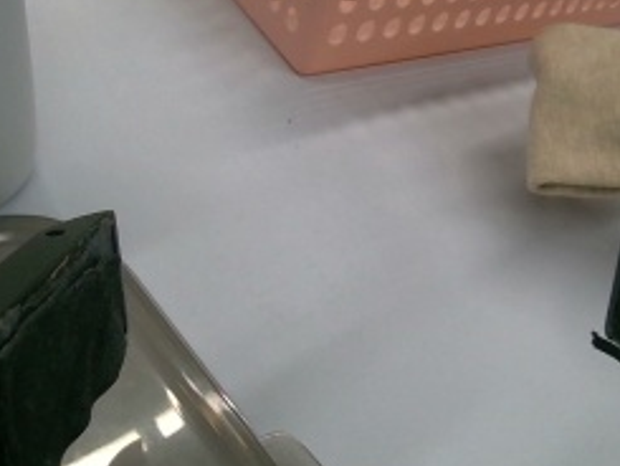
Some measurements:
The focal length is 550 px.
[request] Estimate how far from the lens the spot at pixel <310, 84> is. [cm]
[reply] In this image, the depth of the spot at pixel <310, 84> is roughly 24.4 cm.
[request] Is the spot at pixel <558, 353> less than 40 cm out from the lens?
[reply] Yes.
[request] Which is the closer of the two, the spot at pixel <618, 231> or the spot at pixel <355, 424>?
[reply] Checking the spot at pixel <618, 231> against the spot at pixel <355, 424>, the one with less depth is the spot at pixel <355, 424>.
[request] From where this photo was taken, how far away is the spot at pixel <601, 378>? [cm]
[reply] The camera sees the spot at pixel <601, 378> at a depth of 18.0 cm.
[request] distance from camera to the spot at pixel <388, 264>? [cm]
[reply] The spot at pixel <388, 264> sits 19.0 cm from the camera.
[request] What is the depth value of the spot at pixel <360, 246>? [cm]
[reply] The range from the camera to the spot at pixel <360, 246> is 19.2 cm.
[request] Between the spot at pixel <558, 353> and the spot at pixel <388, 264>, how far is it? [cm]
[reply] distance from the spot at pixel <388, 264> to the spot at pixel <558, 353> is roughly 6.3 cm
